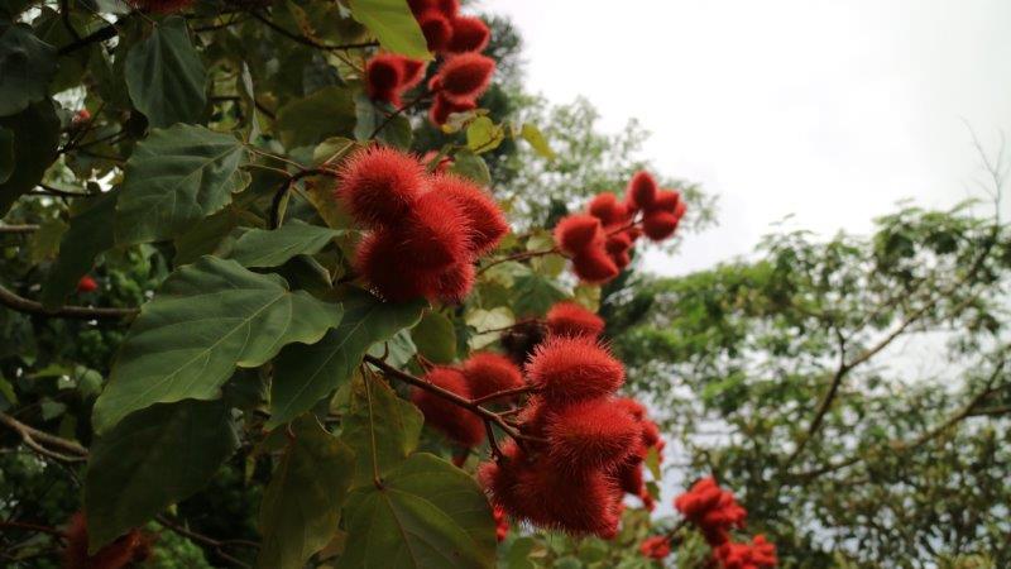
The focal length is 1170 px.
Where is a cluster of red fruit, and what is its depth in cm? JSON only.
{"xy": [417, 225], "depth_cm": 48.9}
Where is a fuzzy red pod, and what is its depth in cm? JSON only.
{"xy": [574, 369], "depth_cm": 50.8}
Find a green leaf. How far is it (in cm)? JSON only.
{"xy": [206, 335], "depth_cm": 44.0}
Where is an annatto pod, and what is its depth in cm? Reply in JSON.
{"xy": [449, 410], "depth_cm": 64.3}
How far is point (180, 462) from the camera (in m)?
0.47
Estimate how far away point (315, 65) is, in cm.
87.1
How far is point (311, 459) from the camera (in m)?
0.51
